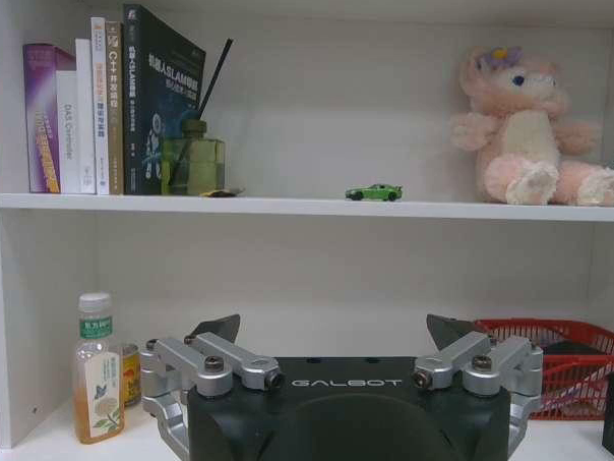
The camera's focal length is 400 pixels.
Distance from camera: which is greater, the surface at (594, 334) or the surface at (373, 190)?

The surface at (594, 334).

What's the distance between the surface at (541, 30) and the surface at (594, 334)? No need to be exact.

576 mm.

between the surface at (409, 204) and the surface at (363, 70) which is further from camera

The surface at (363, 70).

Estimate, in the real 3D scene, the distance from the surface at (409, 204) to the surface at (4, 451). No need to be exact.

631 mm.

